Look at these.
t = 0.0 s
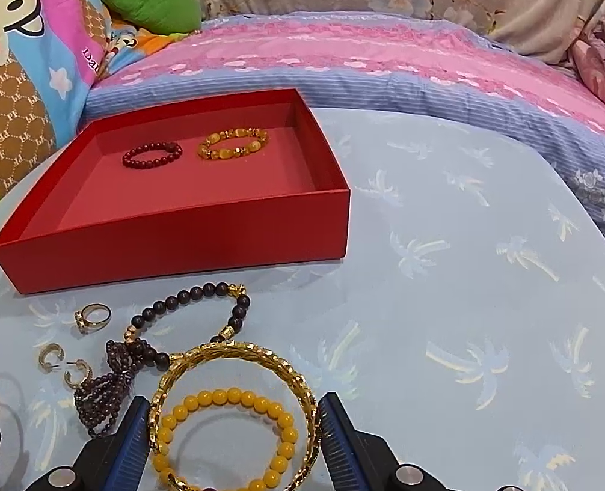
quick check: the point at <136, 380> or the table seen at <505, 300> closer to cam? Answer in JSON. {"estimate": "point at <136, 380>"}
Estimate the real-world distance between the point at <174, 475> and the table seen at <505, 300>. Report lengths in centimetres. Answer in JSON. {"estimate_cm": 21.7}
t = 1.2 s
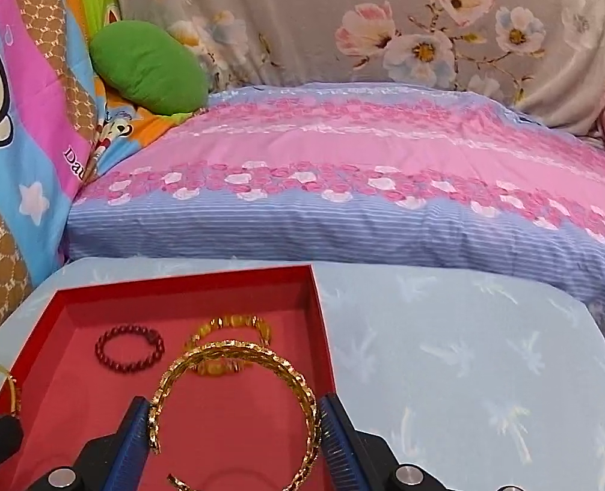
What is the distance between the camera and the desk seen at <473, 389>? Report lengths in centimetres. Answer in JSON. {"estimate_cm": 25.0}
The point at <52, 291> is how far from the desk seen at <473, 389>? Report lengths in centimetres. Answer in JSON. {"estimate_cm": 45.3}
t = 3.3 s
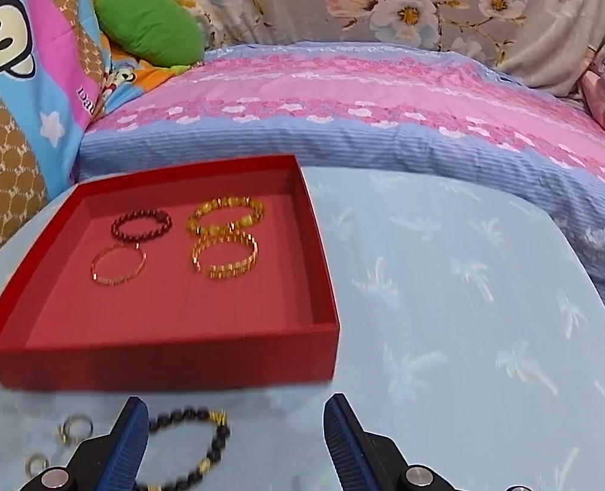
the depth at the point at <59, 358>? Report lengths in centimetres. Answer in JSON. {"estimate_cm": 17.6}
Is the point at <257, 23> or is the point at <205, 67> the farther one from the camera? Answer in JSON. {"estimate": "point at <257, 23>"}
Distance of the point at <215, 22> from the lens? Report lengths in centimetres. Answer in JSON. {"estimate_cm": 105.4}
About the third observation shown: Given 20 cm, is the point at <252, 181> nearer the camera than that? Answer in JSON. {"estimate": false}
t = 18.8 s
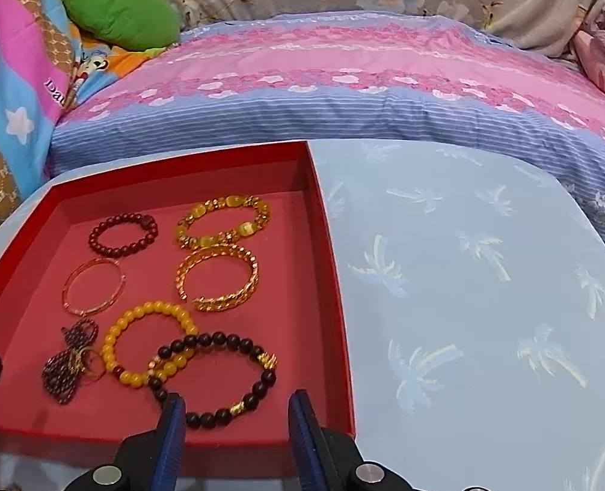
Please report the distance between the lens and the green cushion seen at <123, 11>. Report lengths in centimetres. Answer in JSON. {"estimate_cm": 72.0}
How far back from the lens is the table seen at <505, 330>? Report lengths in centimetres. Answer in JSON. {"estimate_cm": 20.6}
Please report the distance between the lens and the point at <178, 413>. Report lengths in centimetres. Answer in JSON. {"estimate_cm": 9.3}
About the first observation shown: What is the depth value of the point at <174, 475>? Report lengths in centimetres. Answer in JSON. {"estimate_cm": 13.2}
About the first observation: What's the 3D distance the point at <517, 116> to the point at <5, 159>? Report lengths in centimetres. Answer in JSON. {"estimate_cm": 70.0}
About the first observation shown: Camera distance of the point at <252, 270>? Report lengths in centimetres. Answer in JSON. {"estimate_cm": 23.5}
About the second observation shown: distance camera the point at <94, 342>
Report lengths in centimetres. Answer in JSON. {"estimate_cm": 29.8}
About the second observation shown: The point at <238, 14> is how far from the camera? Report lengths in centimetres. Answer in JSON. {"estimate_cm": 95.3}
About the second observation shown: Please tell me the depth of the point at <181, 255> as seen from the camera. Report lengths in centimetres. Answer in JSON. {"estimate_cm": 45.6}
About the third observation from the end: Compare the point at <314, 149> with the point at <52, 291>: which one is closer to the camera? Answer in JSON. {"estimate": "point at <52, 291>"}
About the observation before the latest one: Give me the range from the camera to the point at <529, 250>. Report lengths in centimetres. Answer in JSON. {"estimate_cm": 32.9}
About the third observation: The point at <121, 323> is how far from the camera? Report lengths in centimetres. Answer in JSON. {"estimate_cm": 25.2}
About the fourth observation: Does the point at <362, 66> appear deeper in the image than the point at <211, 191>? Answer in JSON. {"estimate": true}
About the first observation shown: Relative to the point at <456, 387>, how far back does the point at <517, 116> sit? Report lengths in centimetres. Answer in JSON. {"estimate_cm": 29.3}
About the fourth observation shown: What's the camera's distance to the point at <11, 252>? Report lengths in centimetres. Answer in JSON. {"estimate_cm": 22.7}
